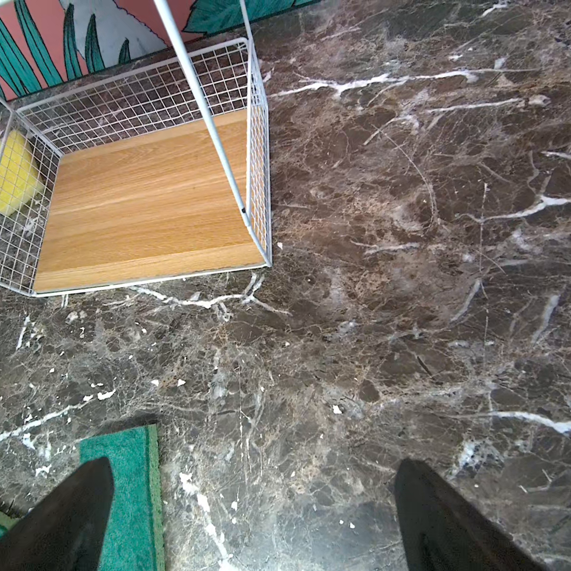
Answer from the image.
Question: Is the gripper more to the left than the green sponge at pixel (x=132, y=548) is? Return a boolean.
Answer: false

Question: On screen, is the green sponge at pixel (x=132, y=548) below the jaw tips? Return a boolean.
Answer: true

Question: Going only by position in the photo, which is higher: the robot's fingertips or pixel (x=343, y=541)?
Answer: the robot's fingertips

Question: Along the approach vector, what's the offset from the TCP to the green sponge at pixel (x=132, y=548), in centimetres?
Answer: 8.7

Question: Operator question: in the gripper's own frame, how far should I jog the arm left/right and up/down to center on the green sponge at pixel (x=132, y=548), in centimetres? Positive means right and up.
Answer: -9.9, -20.8

